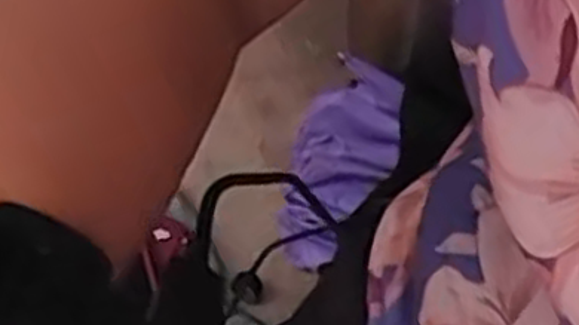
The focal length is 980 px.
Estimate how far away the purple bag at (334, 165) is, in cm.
82.3
